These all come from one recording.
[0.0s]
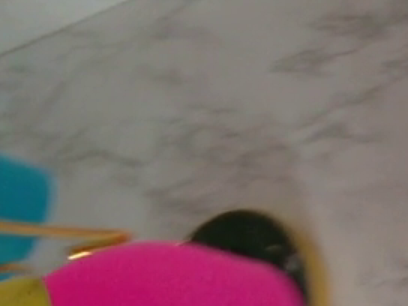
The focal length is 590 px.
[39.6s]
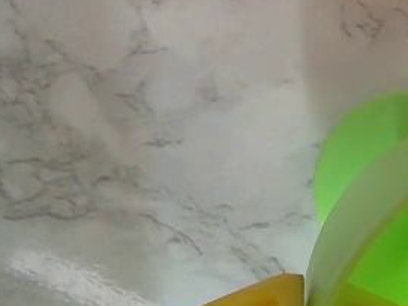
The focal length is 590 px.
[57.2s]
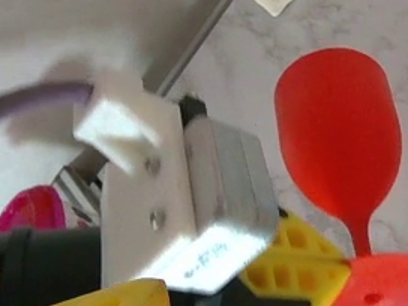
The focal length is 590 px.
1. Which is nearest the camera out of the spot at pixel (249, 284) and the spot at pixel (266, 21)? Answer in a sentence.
When the spot at pixel (249, 284) and the spot at pixel (266, 21) are compared by distance to the camera, the closer is the spot at pixel (249, 284).
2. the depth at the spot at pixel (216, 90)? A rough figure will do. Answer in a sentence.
The distance between the camera and the spot at pixel (216, 90) comes out to 67 centimeters.
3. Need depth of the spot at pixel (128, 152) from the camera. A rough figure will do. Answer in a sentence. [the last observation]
Measured from the camera, the spot at pixel (128, 152) is 19 centimeters away.
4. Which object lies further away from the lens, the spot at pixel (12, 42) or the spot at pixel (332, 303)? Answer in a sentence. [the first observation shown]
Ranking the spot at pixel (12, 42) and the spot at pixel (332, 303) by depth, the farther comes out as the spot at pixel (12, 42).
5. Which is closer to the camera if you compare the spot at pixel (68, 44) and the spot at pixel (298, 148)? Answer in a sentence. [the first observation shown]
Comparing how far the spot at pixel (68, 44) and the spot at pixel (298, 148) are from the camera, the nearer is the spot at pixel (298, 148).
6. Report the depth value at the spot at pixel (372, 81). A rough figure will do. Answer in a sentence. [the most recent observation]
The distance between the lens and the spot at pixel (372, 81) is 35 centimeters.
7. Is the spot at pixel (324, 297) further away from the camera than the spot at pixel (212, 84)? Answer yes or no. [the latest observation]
no
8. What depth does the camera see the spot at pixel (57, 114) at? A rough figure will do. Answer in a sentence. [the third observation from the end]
The distance from the camera to the spot at pixel (57, 114) is 76 centimeters.
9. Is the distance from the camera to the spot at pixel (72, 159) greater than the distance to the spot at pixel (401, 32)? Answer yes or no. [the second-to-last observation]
yes
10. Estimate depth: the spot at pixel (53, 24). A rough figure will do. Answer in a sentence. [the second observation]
In camera coordinates, the spot at pixel (53, 24) has a depth of 27 centimeters.
